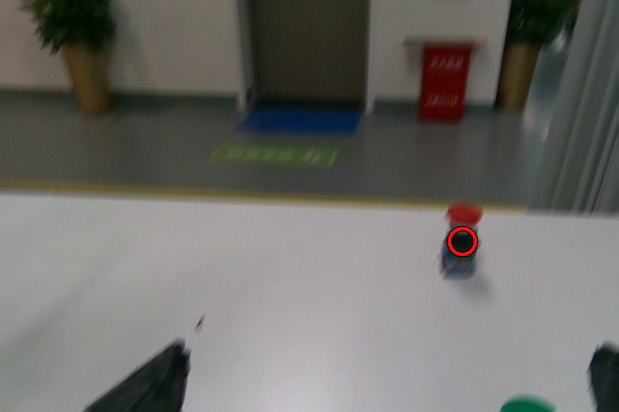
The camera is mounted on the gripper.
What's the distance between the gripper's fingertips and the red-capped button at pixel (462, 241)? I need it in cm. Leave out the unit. 43.3
